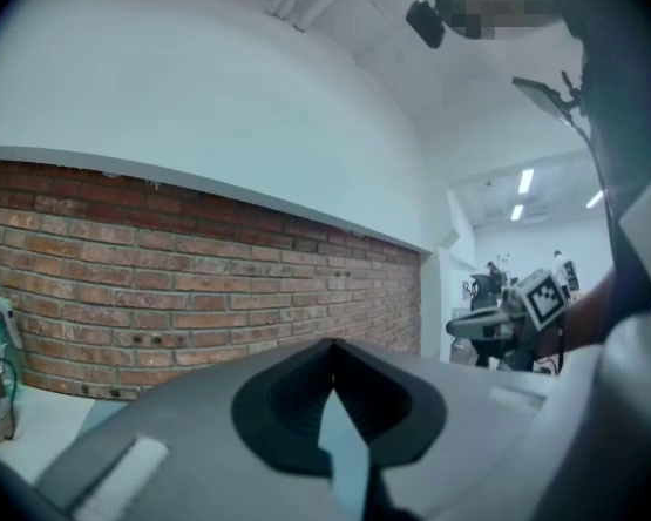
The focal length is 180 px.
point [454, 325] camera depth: 9.3 inches.
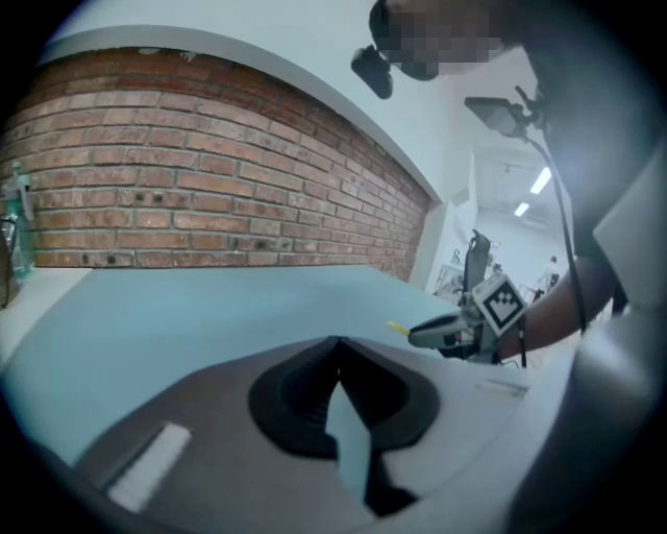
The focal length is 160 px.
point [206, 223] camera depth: 15.4 inches.
